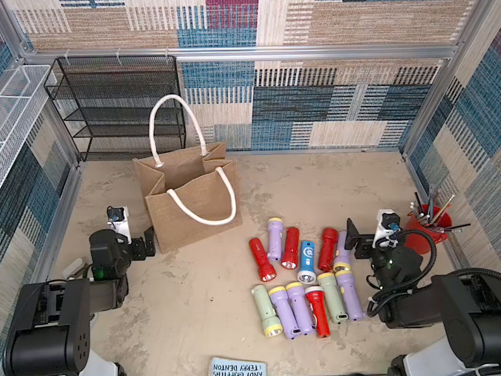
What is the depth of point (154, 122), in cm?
87.9
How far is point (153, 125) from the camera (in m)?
0.88
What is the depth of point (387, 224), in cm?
76.7
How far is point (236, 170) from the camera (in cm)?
90.1
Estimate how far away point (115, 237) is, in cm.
75.0
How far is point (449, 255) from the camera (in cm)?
102.9
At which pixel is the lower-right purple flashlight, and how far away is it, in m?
(296, 291), 0.879 m
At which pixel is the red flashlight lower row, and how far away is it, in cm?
(315, 295), 87.1 cm
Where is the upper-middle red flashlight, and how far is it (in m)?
(289, 261), 0.944 m
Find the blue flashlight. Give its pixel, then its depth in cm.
(307, 275), 91.0 cm
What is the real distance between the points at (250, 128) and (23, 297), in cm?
87.0
